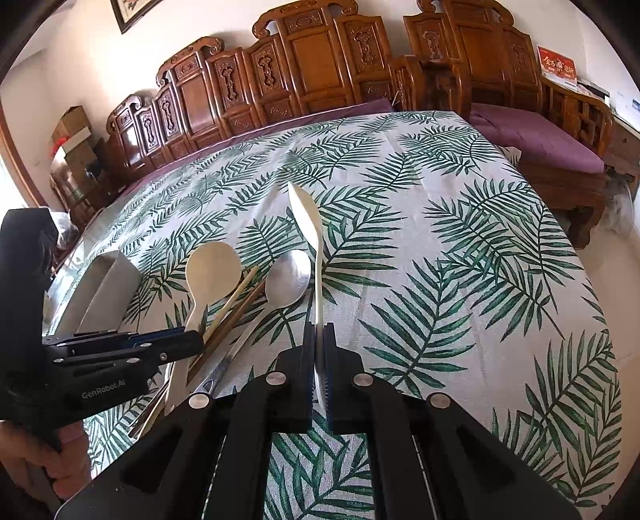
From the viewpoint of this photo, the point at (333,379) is 8.0 cm away.
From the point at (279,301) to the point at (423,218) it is 15.3 cm.
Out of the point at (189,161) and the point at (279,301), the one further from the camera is the point at (189,161).
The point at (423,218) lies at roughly 21.8 cm from the camera.
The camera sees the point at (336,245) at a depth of 22.4 cm.
